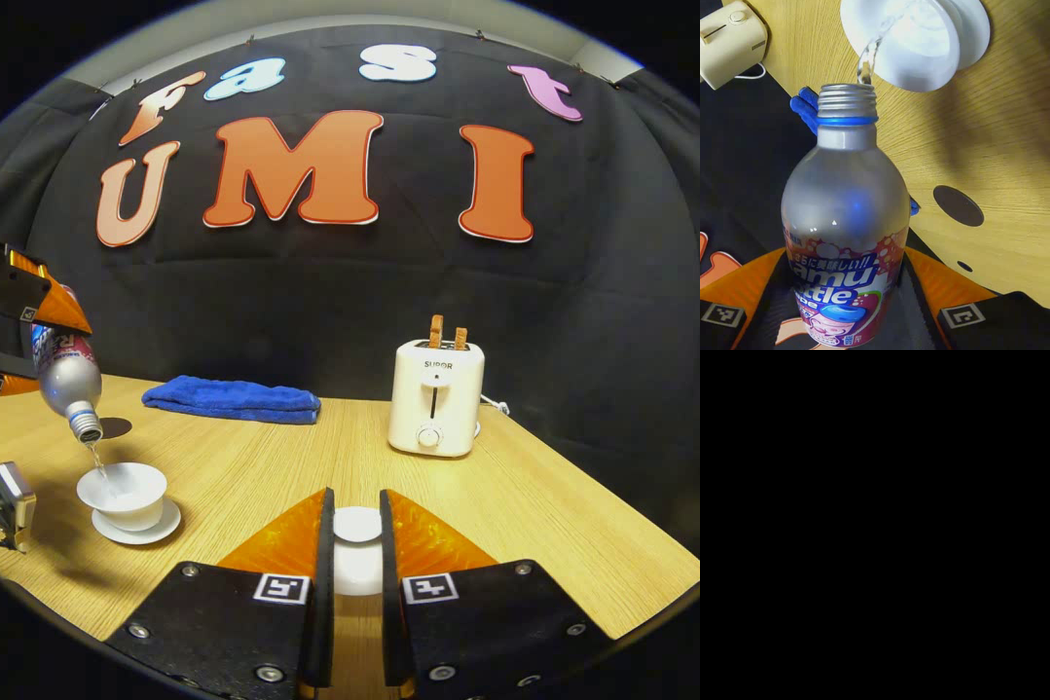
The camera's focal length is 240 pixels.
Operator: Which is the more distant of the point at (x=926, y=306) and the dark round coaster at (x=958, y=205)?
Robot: The dark round coaster at (x=958, y=205)
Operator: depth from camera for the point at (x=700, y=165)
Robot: About 17.6in
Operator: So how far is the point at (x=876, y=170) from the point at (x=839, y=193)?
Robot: About 0.7in
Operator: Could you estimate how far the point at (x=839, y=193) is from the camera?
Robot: About 3.4in
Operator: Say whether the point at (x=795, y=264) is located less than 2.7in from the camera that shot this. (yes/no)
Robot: No
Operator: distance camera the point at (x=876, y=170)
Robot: About 3.7in
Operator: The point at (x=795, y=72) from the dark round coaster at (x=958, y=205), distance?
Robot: About 16.4in
